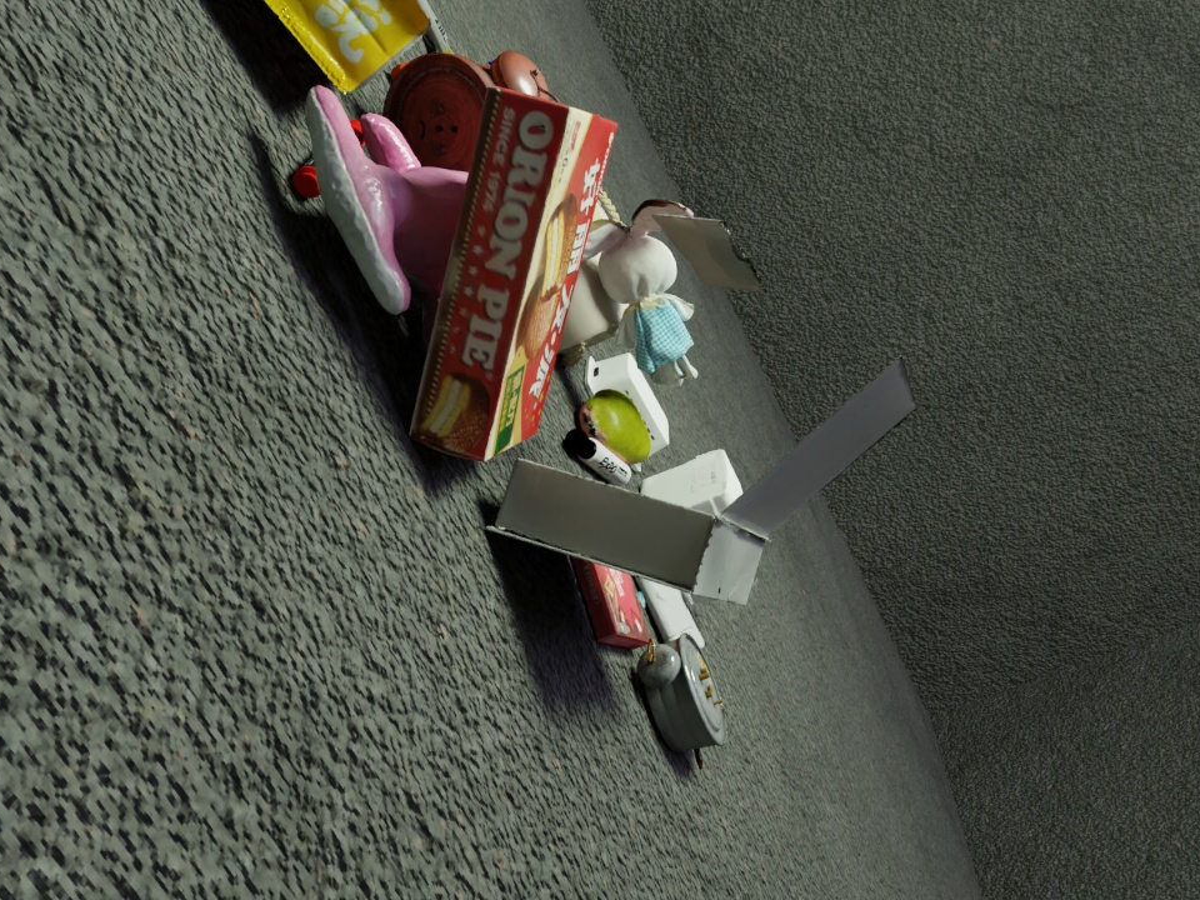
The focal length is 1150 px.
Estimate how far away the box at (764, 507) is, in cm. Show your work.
Edge pixels: (494, 520), (913, 407)
Actual span across the line of sight ≈ 31.8 cm
Apparent span = √((913 − 494)² + (520 − 407)²) = 434 px
Depth = focal length × actual span / apparent span = 1150 × 31.8 / 434 = 84.3 cm
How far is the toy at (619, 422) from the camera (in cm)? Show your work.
Edge pixels: (583, 402), (651, 452)
Actual span across the line of sight ≈ 8.8 cm
Apparent span = √((651 − 583)² + (452 − 402)²) = 84 px
Depth = focal length × actual span / apparent span = 1150 × 8.8 / 84 = 120.5 cm
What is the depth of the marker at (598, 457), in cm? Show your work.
Edge pixels: (566, 434), (630, 483)
Actual span across the line of sight ≈ 8.0 cm
Apparent span = √((630 − 566)² + (483 − 434)²) = 81 px
Depth = focal length × actual span / apparent span = 1150 × 8.0 / 81 = 113.6 cm
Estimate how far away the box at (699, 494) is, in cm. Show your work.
Edge pixels: (682, 464), (744, 605)
Actual span across the line of sight ≈ 17.0 cm
Apparent span = √((744 − 682)² + (605 − 464)²) = 154 px
Depth = focal length × actual span / apparent span = 1150 × 17.0 / 154 = 126.9 cm
